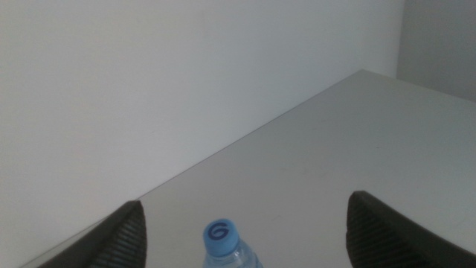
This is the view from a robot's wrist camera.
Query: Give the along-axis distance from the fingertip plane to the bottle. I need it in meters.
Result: 0.142
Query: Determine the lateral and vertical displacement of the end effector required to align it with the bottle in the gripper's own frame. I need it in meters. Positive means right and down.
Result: (-0.010, 0.135)
